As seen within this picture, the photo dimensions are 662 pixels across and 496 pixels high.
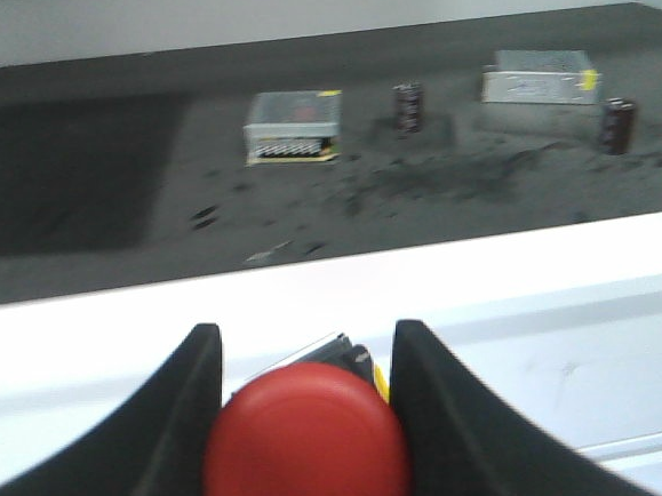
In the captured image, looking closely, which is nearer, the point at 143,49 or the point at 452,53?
the point at 452,53

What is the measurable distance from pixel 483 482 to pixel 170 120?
28.13 inches

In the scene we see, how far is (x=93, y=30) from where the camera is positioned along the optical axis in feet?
3.151

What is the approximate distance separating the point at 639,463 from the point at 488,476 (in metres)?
0.429

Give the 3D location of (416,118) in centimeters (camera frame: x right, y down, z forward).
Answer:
(9.9, -15.0, 64.7)

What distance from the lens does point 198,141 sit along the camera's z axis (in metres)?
0.661

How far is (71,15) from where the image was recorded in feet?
3.081

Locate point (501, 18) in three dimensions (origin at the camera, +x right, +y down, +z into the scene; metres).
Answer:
(0.326, -0.440, 1.080)

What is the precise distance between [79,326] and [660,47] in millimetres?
927

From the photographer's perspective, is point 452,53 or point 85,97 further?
point 452,53

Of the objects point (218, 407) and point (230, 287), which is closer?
point (218, 407)

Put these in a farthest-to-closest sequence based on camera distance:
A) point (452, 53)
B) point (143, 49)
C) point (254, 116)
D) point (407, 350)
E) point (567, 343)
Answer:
point (143, 49) > point (452, 53) > point (254, 116) > point (567, 343) > point (407, 350)

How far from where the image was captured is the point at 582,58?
28.85 inches

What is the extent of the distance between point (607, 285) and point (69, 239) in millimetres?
432

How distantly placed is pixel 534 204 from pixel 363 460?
46.3 centimetres

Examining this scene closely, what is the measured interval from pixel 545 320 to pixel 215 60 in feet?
2.391

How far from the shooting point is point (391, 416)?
0.330 ft

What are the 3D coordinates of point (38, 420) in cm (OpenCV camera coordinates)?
(-20.8, 12.2, 40.6)

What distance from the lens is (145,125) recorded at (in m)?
0.707

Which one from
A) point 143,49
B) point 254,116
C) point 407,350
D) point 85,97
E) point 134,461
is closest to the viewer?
point 134,461

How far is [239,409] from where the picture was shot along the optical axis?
0.315 ft

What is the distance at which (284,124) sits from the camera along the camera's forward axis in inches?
23.17

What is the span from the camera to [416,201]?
1.719 feet
